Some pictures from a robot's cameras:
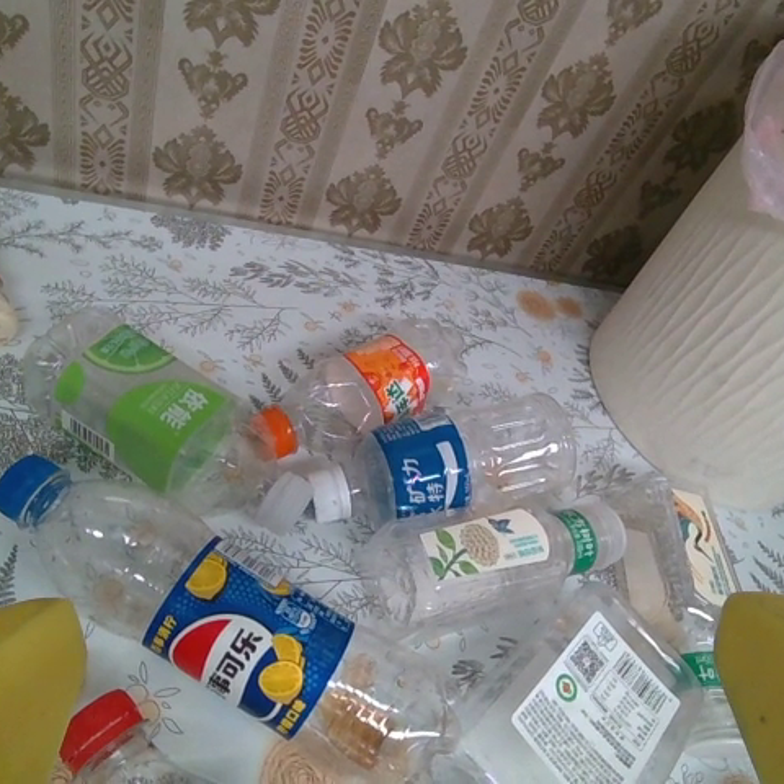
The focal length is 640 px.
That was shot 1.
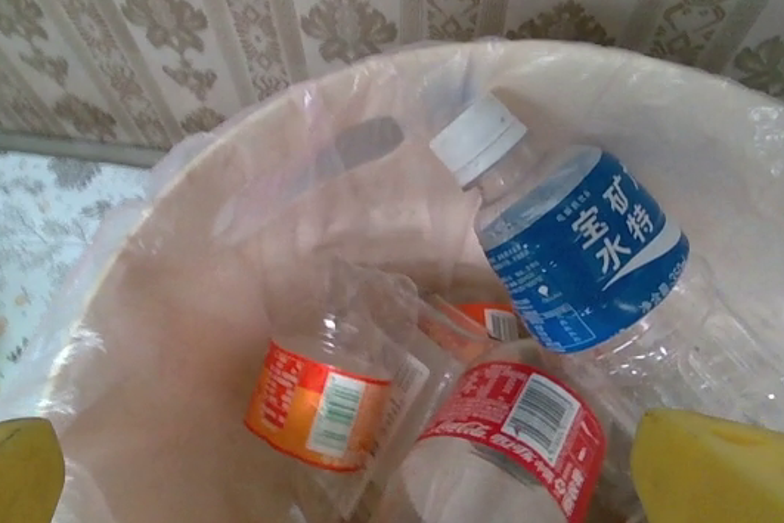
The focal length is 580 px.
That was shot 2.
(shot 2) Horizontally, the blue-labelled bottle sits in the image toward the right.
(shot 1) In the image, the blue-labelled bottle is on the left.
